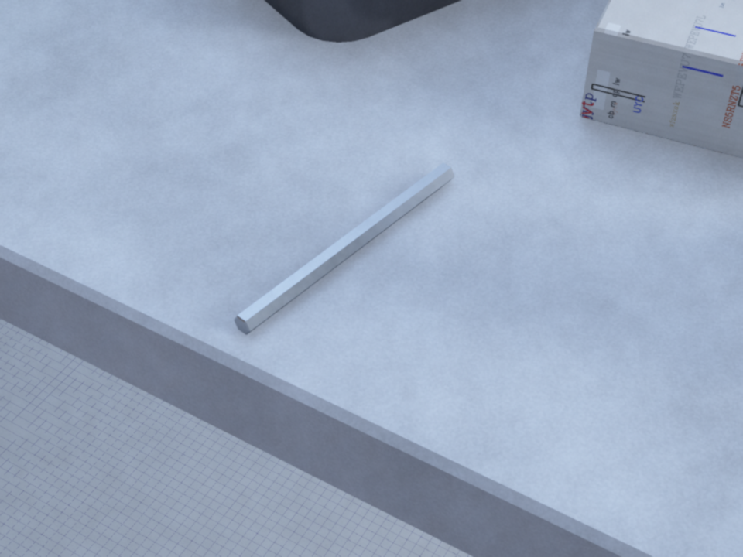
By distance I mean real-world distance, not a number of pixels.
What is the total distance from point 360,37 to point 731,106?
110 mm

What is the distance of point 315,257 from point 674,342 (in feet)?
0.284

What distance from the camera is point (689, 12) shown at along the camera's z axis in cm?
33.4

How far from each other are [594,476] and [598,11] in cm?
17.5

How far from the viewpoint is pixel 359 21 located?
0.370m

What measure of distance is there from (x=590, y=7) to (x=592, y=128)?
0.195 ft

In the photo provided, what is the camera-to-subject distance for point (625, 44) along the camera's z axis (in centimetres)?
32.8

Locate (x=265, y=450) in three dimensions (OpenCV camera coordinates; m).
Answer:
(-0.025, 0.041, 0.303)

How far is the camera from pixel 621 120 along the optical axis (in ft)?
1.131

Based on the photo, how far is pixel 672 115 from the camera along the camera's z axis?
0.337m

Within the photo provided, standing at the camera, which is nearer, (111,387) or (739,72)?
(739,72)

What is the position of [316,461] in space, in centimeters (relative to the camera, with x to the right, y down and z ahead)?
(-1.3, 4.2, 29.3)

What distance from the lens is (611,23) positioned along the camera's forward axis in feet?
1.083

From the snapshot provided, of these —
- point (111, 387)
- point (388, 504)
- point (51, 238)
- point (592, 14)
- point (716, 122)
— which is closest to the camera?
point (388, 504)

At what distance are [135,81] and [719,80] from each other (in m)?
0.160

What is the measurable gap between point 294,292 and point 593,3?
15.4 cm

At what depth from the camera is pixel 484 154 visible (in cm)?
33.9

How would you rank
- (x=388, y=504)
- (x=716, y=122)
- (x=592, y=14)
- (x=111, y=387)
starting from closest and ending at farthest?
1. (x=388, y=504)
2. (x=716, y=122)
3. (x=592, y=14)
4. (x=111, y=387)

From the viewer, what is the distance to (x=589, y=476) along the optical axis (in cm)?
26.6

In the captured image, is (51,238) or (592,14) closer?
(51,238)

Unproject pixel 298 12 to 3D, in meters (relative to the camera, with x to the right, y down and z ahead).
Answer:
(-0.022, -0.078, 0.373)

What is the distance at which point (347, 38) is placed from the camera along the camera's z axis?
0.373 meters

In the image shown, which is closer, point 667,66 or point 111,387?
point 667,66
